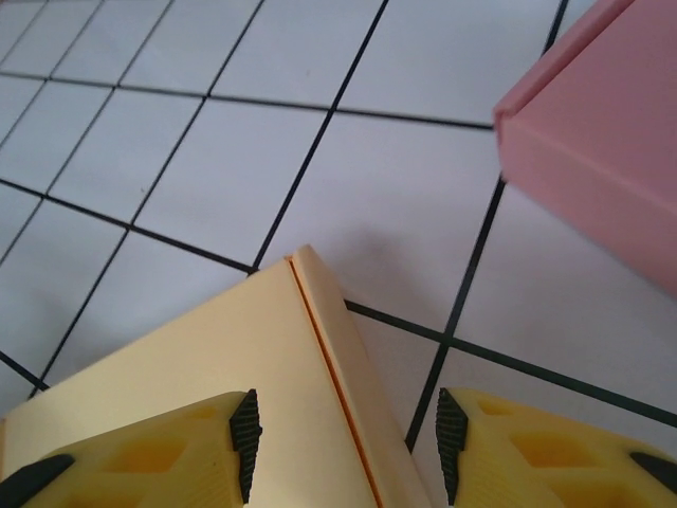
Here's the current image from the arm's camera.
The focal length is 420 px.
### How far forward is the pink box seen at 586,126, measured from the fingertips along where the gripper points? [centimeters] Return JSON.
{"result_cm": 7.0}

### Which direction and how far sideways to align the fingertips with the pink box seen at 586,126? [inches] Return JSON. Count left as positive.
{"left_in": -3.1}

